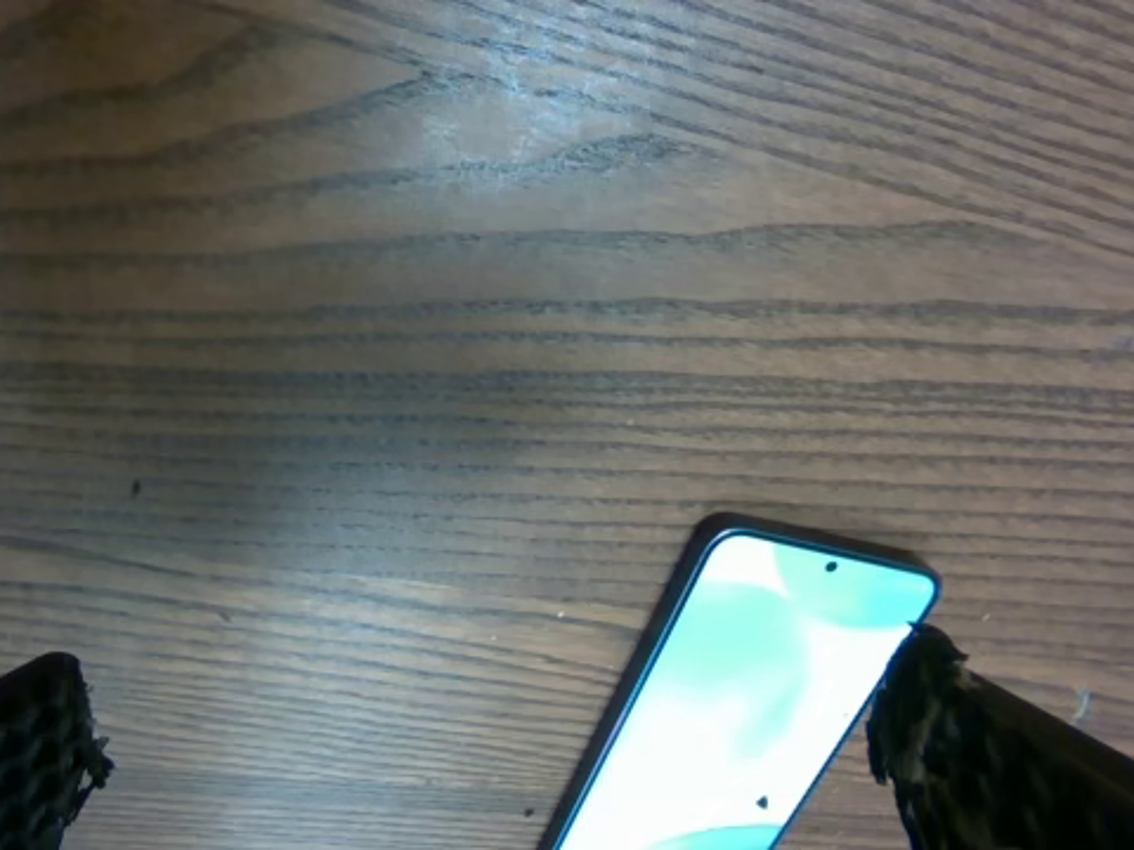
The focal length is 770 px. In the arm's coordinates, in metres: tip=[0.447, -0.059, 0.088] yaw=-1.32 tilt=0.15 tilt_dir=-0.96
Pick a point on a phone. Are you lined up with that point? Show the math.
Phone: at (794, 603)
Spot straight below the gripper: (401, 415)
Error right in the image ~ 0.107 m
Error up in the image ~ -0.057 m
Image right, in the arm's axes = (cos(yaw), sin(yaw)) = (cos(-1.32), sin(-1.32)) = (0.248, -0.969)
Image up, in the arm's axes = (-sin(yaw), cos(yaw)) = (0.969, 0.248)
Move = error right * image right + error up * image up = 0.107 * (0.248, -0.969) + (-0.057) * (0.969, 0.248) = (-0.029, -0.118) m
New position = tip + move = (0.447, -0.059) + (-0.029, -0.118) = (0.418, -0.177) m
Length of the move = sqrt((-0.029)**2 + (-0.118)**2) = 0.122 m
Lined up (within 0.02 m)? 0.122 >= 0.02, so no
